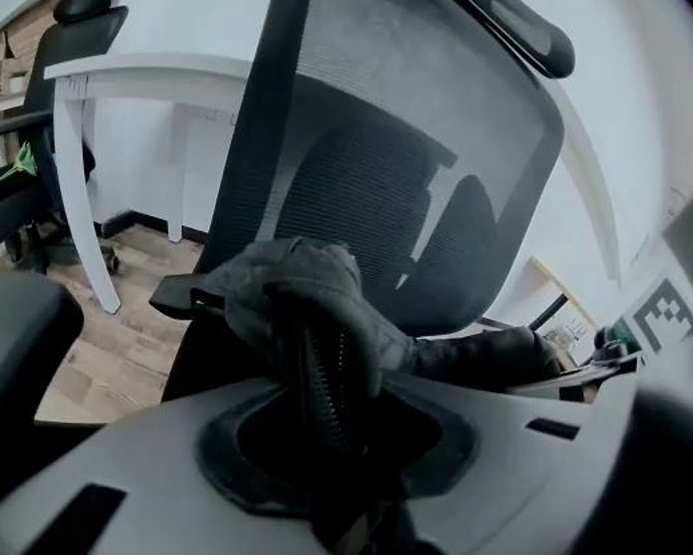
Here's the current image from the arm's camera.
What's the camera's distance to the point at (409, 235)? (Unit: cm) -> 22.5
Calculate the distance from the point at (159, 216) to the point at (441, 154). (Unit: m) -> 1.184
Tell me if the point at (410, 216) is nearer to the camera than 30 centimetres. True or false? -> True.
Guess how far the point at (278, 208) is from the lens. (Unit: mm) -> 167
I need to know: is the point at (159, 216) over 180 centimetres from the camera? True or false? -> False.
